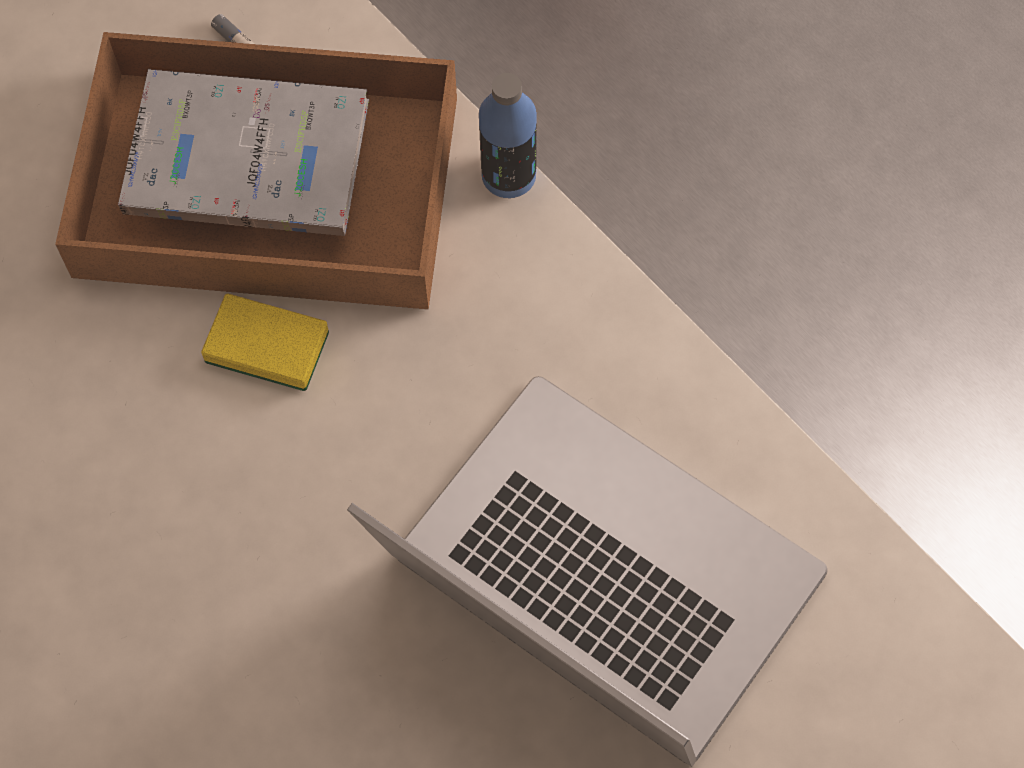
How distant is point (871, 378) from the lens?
9.873 feet

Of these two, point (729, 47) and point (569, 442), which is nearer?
point (569, 442)

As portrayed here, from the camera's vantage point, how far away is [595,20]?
329.0 centimetres

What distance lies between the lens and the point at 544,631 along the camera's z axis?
72.87 inches

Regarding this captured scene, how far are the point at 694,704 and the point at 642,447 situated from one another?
0.267 m

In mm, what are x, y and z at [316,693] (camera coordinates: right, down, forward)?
(-187, 297, 1841)

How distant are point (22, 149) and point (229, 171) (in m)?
0.260

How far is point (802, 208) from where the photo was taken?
3.135m

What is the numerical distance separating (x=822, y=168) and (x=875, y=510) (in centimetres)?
135.2

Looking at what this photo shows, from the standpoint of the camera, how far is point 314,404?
196.5cm

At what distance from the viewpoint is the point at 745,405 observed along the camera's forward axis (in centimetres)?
195.9

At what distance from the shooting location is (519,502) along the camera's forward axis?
190.5 centimetres

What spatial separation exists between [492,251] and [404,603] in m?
0.398

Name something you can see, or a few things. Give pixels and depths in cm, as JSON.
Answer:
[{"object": "sponge", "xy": [265, 342], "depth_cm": 196.7}, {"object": "book", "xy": [245, 152], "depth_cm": 200.5}]

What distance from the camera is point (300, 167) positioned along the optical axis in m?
1.996

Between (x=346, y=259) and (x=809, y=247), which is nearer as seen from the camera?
(x=346, y=259)

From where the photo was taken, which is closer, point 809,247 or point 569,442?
point 569,442

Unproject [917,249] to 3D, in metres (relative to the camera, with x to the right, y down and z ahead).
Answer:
(0.655, -0.217, 3.102)
